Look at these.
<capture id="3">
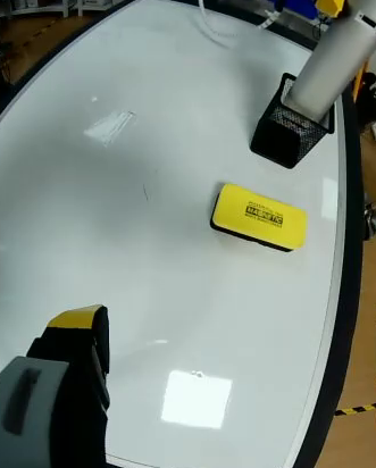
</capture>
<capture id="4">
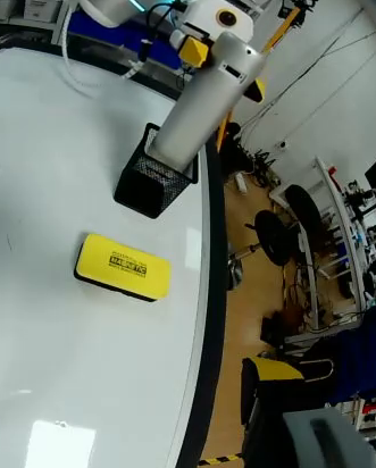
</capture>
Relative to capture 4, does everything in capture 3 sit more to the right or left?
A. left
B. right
B
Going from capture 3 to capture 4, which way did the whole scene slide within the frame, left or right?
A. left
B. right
A
